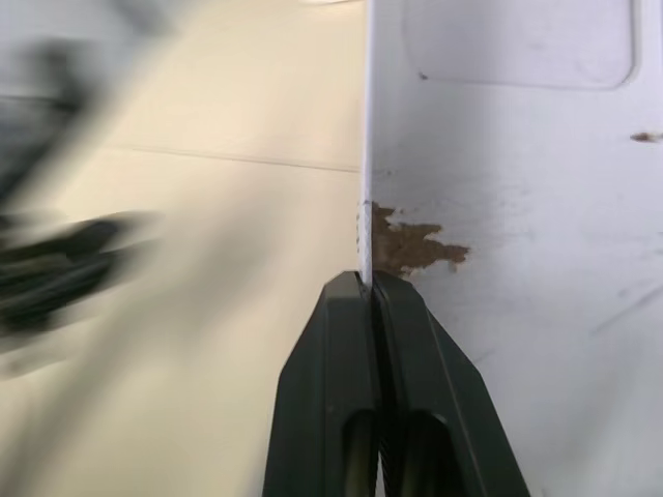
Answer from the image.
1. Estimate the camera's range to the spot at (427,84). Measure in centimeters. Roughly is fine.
About 15 cm.
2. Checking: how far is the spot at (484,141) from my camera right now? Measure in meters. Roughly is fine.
About 0.14 m.
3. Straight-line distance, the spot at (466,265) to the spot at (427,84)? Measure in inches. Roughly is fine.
About 3 in.
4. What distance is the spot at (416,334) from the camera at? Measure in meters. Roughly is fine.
About 0.07 m.
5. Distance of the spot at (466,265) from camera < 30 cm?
Yes.
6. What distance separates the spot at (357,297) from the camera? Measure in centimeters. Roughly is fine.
About 8 cm.
